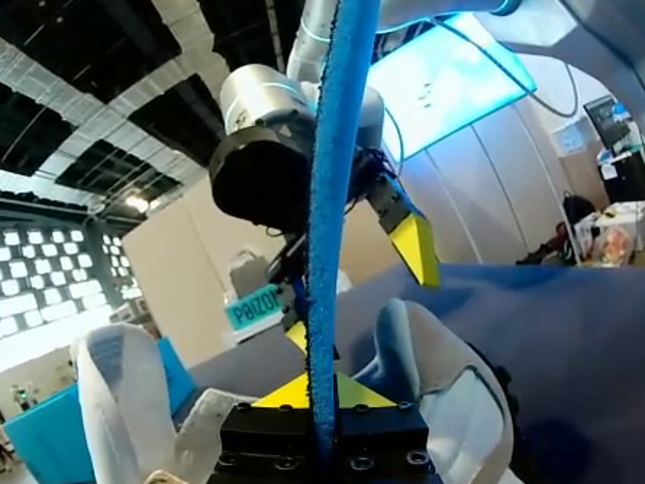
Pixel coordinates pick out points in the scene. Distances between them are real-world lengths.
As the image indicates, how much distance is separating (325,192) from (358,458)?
0.213 ft

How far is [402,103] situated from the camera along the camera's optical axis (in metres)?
1.726

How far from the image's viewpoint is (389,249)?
2.113 m

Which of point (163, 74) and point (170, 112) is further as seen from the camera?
point (170, 112)

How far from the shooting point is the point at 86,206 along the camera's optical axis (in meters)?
5.970

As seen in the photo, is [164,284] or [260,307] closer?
[260,307]

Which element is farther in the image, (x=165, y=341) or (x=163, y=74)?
(x=163, y=74)

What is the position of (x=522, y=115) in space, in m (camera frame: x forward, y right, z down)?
(2.087, 1.726, -1.130)

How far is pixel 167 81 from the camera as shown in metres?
4.409

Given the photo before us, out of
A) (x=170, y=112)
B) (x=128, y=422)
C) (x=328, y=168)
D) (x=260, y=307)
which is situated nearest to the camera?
(x=328, y=168)

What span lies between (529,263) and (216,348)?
2689 mm

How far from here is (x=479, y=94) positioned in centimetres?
148.5

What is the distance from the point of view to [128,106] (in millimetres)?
4316

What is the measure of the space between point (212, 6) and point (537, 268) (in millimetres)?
5323

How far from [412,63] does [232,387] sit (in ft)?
6.244

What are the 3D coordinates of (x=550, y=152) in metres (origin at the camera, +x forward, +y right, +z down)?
(2.079, 1.999, -0.819)

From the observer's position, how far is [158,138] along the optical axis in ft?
17.820

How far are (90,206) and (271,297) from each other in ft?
23.115

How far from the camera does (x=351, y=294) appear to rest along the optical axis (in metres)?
0.830

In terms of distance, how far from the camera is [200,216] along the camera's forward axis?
237.1cm

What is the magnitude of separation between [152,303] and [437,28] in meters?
3.058

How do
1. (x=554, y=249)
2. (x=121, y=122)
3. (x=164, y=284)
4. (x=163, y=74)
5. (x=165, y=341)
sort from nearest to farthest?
1. (x=165, y=341)
2. (x=554, y=249)
3. (x=164, y=284)
4. (x=163, y=74)
5. (x=121, y=122)

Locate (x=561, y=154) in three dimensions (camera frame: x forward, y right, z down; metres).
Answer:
(2.043, 2.125, -0.819)
